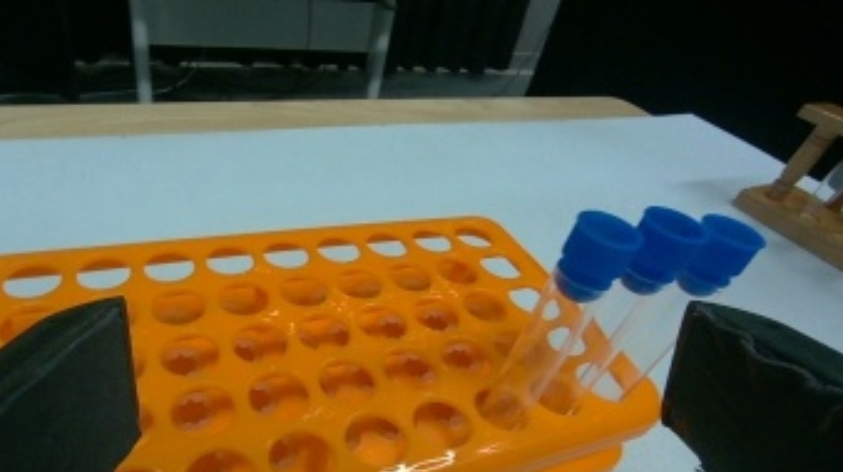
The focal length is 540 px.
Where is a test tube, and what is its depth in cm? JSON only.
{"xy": [603, 242], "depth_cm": 12.6}
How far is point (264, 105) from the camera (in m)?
0.485
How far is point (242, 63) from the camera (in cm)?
208.1
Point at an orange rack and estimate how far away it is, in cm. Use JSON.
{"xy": [324, 336], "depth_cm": 19.1}
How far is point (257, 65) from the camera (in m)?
2.127
